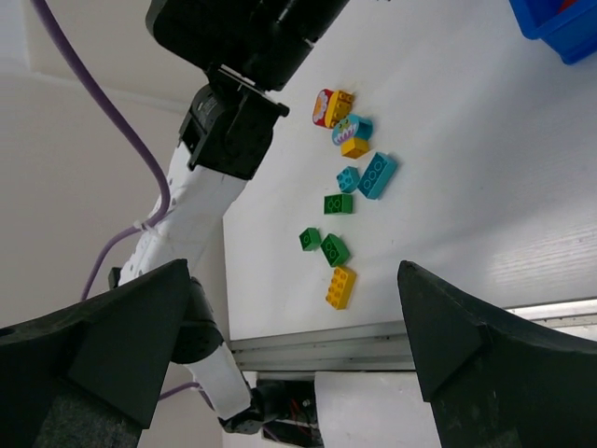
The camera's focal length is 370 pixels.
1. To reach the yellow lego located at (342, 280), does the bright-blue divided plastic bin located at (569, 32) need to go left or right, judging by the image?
Left
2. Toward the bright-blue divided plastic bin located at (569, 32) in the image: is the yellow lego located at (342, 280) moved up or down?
Up
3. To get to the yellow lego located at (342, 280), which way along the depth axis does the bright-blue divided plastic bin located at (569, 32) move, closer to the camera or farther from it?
Farther
